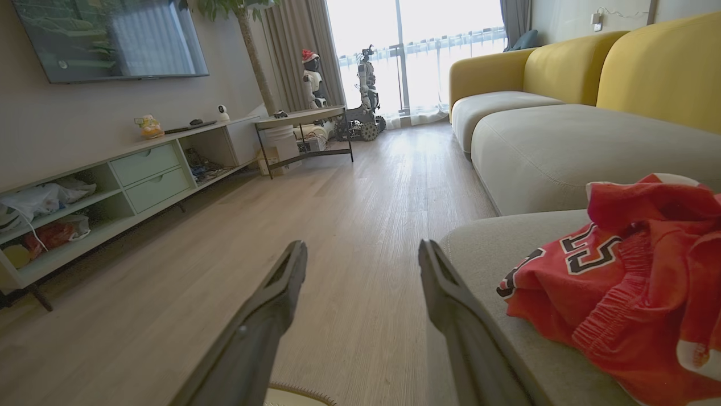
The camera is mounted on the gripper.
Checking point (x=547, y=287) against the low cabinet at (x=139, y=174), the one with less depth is point (x=547, y=287).
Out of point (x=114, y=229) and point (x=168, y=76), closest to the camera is point (x=114, y=229).
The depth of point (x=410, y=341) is 70 centimeters.
